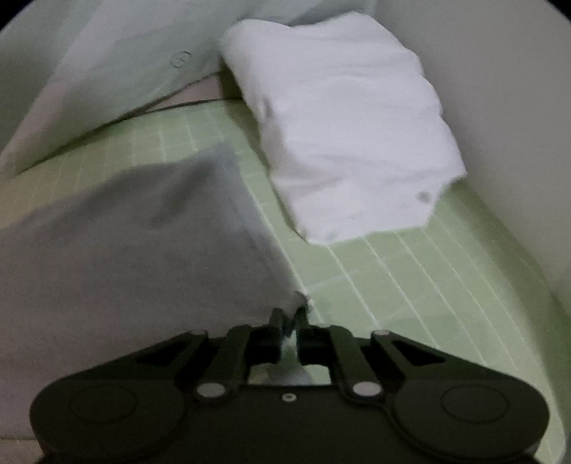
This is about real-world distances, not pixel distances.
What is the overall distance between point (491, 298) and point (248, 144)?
1.084 ft

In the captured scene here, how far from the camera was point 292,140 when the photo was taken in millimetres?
228

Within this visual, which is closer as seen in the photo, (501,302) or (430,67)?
(501,302)

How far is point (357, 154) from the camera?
0.767 feet

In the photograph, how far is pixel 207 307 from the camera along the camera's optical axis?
164 mm

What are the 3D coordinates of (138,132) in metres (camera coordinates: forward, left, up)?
(0.303, 0.217, 0.160)

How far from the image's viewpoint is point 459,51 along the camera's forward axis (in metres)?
0.263

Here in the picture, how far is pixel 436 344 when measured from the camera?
178 mm

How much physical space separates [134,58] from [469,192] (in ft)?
1.690

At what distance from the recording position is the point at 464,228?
0.278m

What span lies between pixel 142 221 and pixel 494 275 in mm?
366

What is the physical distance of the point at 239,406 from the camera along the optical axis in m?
0.050

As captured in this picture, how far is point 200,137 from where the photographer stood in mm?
307

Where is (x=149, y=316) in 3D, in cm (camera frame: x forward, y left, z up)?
(15.4, 9.5, -4.6)

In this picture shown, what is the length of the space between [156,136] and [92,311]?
0.250m

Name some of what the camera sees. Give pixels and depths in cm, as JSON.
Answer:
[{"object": "grey cloth", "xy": [136, 243], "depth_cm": 18.9}, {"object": "green mat", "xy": [410, 286], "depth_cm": 21.0}]

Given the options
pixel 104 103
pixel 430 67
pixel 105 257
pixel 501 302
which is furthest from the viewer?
pixel 430 67

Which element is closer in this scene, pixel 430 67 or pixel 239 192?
pixel 239 192
